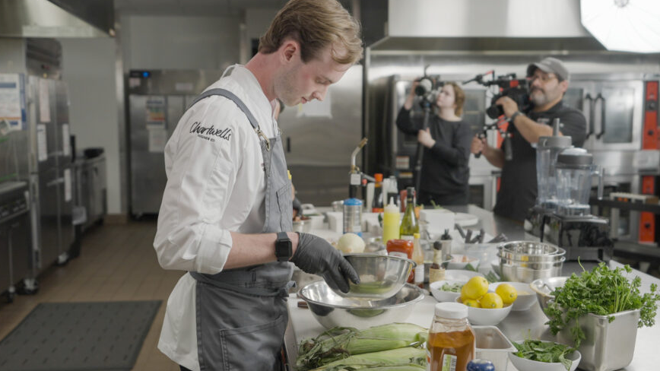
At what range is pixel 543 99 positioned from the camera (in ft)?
12.5

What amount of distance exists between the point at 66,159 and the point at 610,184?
521 centimetres

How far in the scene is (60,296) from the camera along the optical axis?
5009mm

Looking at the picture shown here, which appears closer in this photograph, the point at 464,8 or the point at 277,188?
the point at 277,188

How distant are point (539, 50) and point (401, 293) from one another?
569 centimetres

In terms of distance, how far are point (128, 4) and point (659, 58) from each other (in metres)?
6.51

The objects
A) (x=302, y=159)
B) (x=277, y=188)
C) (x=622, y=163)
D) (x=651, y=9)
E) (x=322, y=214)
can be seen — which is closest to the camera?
(x=277, y=188)

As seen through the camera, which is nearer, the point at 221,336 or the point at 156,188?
the point at 221,336

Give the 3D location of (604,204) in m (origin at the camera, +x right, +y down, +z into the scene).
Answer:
(2.29, 0.16, 5.28)

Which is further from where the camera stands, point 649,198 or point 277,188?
point 649,198

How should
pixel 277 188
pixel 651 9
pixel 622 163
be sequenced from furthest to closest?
pixel 622 163 > pixel 651 9 > pixel 277 188

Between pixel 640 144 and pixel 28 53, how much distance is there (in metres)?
5.62

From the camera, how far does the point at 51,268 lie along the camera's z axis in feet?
19.4

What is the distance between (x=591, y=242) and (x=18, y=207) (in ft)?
13.4

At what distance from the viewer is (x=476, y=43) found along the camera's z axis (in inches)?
250

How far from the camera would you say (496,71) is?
22.3 feet

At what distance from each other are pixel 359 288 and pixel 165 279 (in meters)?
4.29

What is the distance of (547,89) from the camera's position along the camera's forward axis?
3762 mm

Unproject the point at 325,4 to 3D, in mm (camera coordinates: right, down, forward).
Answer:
(-11, -445, 1532)

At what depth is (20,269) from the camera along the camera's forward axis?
4.76 meters

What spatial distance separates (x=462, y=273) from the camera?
2133 millimetres

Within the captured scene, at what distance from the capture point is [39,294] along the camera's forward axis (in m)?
5.05

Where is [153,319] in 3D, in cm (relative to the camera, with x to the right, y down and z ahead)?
(-128, 97, 447)
